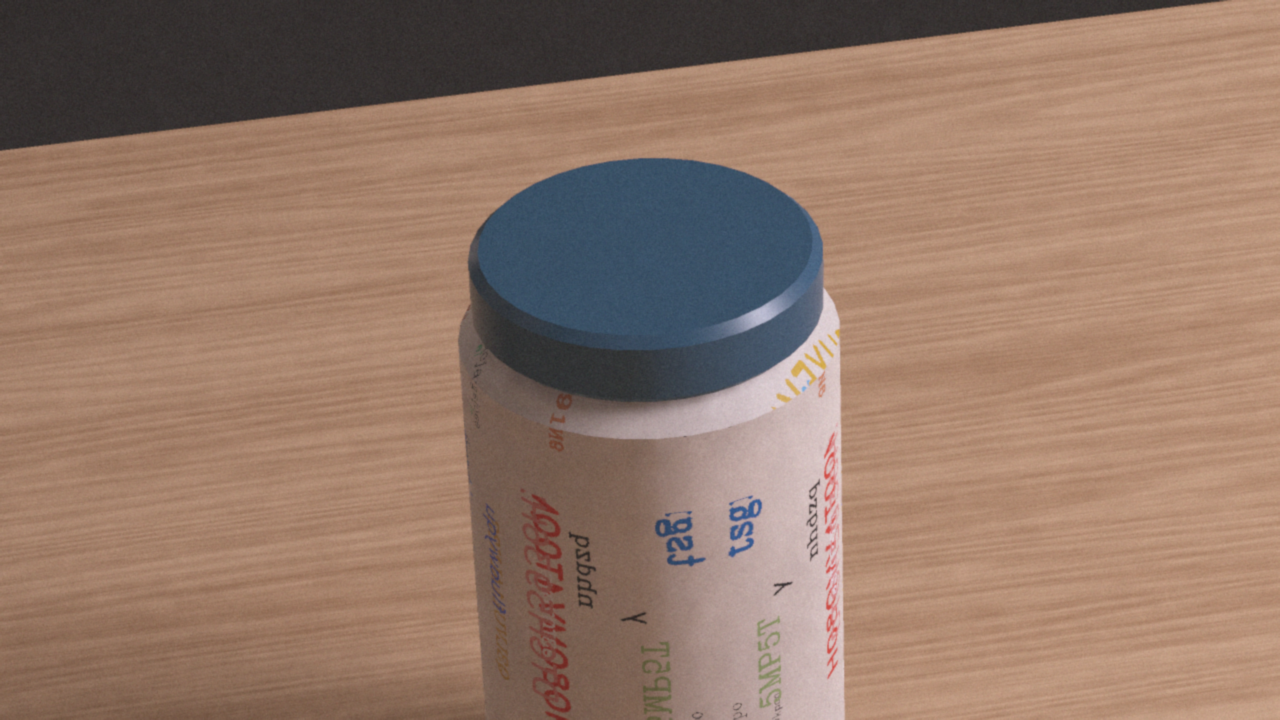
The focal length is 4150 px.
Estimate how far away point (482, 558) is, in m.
0.822
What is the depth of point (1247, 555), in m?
0.946
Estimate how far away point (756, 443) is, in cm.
78.6
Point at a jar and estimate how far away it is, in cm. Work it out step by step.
Location: (654, 449)
Opposite edges: (465, 442), (840, 437)
Size in the image = √((840 - 465)² + (442 - 437)²) = 375 px
Physical size ≈ 7.3 cm
Depth = focal length × physical size / size in the image = 4150 × 7.3 / 375 = 80.8 cm
